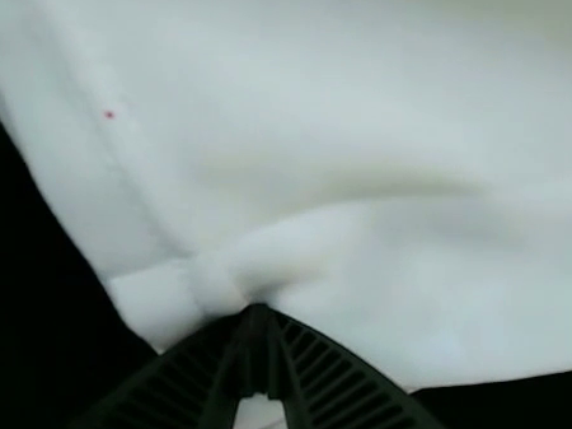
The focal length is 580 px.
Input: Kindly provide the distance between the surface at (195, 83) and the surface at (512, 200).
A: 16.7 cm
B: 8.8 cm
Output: B
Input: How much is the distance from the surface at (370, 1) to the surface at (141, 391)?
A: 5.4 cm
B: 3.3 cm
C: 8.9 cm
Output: C
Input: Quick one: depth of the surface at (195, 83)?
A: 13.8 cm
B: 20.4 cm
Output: A
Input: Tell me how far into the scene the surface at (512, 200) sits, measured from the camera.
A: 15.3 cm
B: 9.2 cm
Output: A
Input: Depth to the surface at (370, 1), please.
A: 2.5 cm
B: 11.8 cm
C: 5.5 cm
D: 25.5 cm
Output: B
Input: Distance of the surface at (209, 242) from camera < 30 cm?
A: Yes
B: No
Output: A
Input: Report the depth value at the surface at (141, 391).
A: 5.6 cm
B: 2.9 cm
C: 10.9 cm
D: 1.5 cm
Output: C
